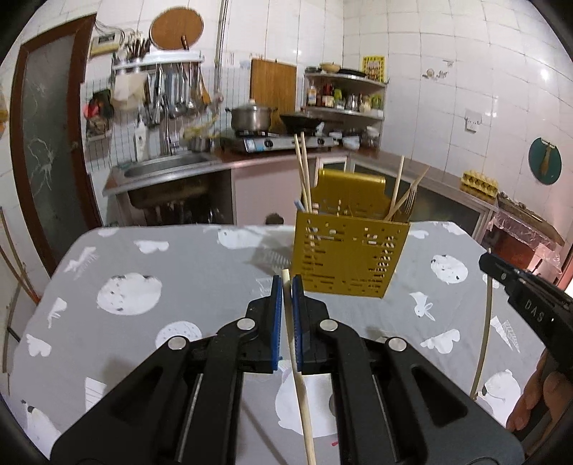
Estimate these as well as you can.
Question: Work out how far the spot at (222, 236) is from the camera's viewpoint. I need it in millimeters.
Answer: 423 mm

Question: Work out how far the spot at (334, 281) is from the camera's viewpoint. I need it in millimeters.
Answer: 310 mm

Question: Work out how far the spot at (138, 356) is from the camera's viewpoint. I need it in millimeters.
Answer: 189 mm

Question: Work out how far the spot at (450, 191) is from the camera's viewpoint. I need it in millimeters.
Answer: 1000 mm

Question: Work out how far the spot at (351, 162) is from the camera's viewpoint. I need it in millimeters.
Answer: 1515 mm

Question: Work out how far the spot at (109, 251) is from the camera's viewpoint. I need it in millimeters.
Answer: 339 mm

